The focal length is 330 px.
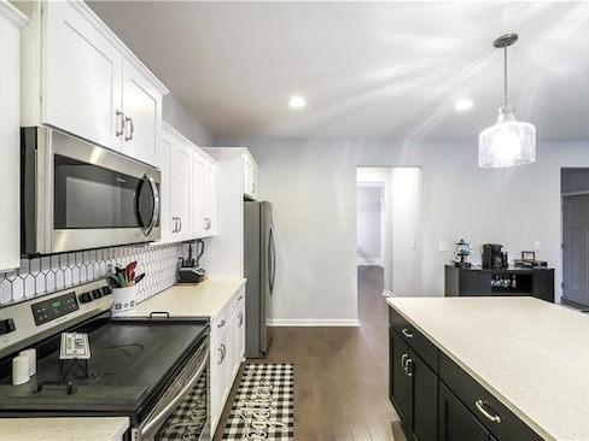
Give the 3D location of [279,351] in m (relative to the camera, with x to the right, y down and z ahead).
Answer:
(-0.16, 1.43, 3.58)

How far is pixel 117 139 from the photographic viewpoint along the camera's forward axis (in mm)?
1435

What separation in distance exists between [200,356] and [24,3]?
157 cm

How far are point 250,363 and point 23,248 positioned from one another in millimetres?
2646

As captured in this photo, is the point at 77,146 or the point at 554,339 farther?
the point at 554,339

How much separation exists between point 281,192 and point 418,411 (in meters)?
3.18

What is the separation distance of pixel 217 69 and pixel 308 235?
2.54m

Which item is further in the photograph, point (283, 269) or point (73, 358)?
point (283, 269)

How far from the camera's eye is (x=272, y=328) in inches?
172

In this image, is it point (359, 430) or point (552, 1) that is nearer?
point (552, 1)

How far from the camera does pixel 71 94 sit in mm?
1162

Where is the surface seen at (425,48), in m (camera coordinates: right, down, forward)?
(0.87, -1.14, 2.14)

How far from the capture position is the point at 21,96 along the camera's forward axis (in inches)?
40.5

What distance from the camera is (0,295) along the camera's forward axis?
1.27 metres

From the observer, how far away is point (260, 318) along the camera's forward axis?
11.2ft

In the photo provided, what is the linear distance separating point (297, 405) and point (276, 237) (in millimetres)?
2329

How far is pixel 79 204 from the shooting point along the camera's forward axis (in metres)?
1.21

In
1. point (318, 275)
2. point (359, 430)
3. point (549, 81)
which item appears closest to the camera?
point (359, 430)

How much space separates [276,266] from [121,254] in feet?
8.30

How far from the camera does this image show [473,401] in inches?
48.4

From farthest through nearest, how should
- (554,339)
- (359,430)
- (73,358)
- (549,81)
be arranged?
(549,81), (359,430), (554,339), (73,358)

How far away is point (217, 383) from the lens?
7.08 feet

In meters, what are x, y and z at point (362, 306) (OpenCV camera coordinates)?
(1.20, 1.51, 5.65)
